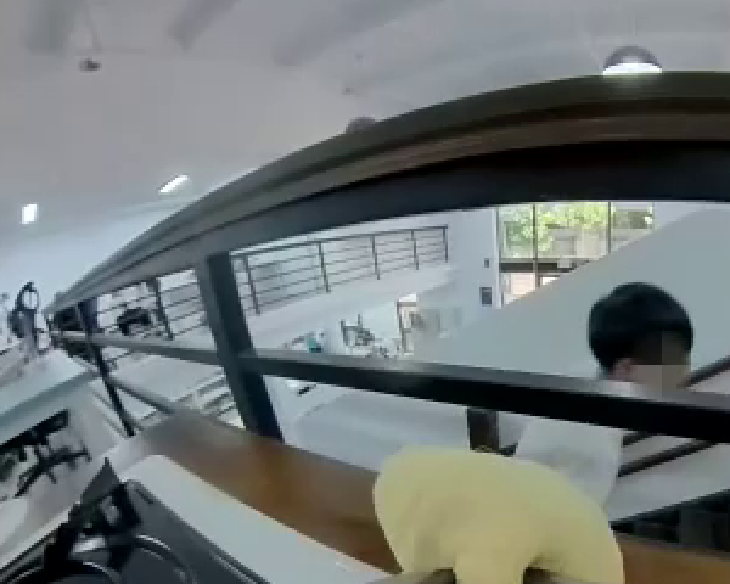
Please tell me the depth of the cloth near (478, 582) as seen from the camera.
(A) 615 millimetres
(B) 308 millimetres
(C) 77 millimetres
(D) 154 millimetres
=> (C) 77 millimetres
Please report the distance between the lens and the surface at (414, 166).
(A) 282 millimetres
(B) 1605 millimetres
(C) 504 millimetres
(D) 899 millimetres
=> (A) 282 millimetres
Work out which of the surface at (212, 144) and the surface at (660, 563) is closer to the camera.
(A) the surface at (660, 563)
(B) the surface at (212, 144)
=> (A) the surface at (660, 563)
Quick one: depth of the surface at (256, 81)?
(A) 2539 millimetres
(B) 5118 millimetres
(C) 20793 millimetres
(D) 10316 millimetres
=> (B) 5118 millimetres
Estimate the camera's range to the surface at (629, 86).
(A) 176 millimetres
(B) 306 millimetres
=> (A) 176 millimetres
